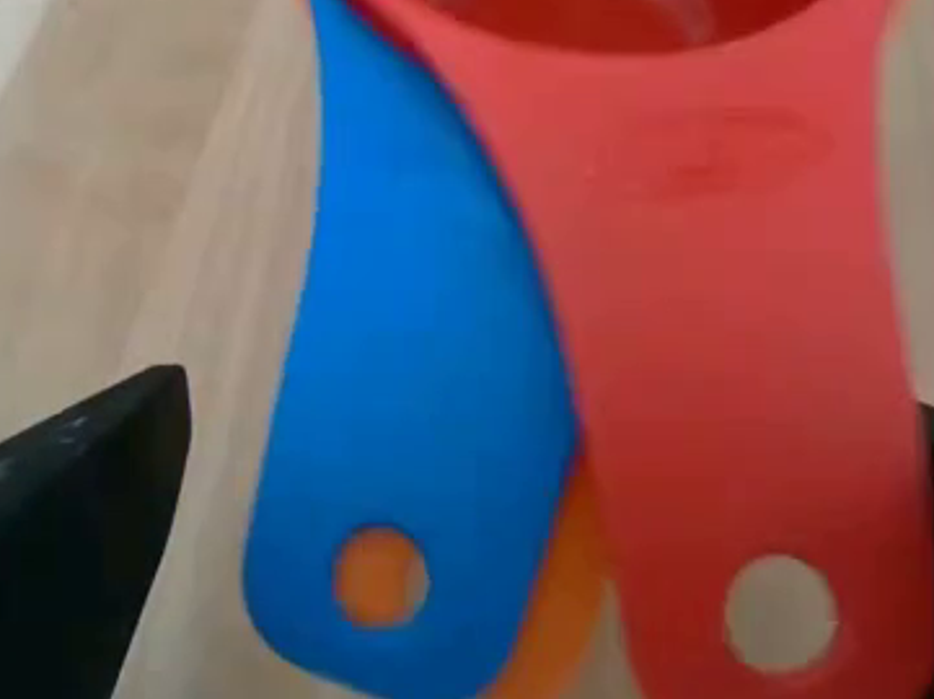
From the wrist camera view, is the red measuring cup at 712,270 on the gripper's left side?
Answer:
No
